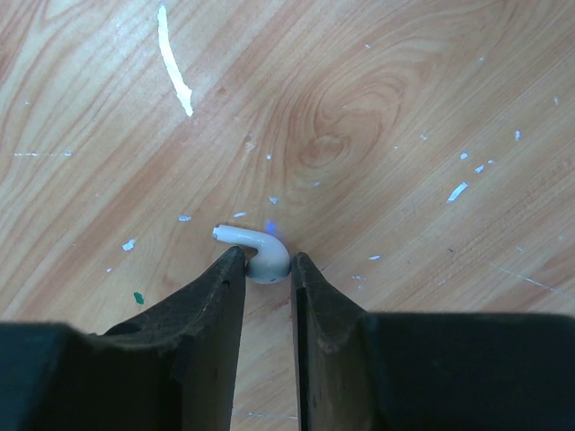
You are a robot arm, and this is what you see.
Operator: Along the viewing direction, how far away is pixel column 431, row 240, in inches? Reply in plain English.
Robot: Pixel column 431, row 240 lies at roughly 5.8 in from the camera.
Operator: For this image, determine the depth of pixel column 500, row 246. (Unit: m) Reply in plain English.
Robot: Along the camera's viewing axis, pixel column 500, row 246 is 0.146 m out.
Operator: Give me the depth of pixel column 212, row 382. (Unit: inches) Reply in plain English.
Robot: The camera is separated from pixel column 212, row 382 by 3.5 in.
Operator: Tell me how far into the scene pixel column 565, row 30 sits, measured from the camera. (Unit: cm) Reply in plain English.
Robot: The distance from the camera to pixel column 565, row 30 is 11.7 cm.
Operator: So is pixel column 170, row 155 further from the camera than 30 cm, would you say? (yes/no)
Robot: No.
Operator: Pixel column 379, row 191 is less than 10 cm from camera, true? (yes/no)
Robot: No.
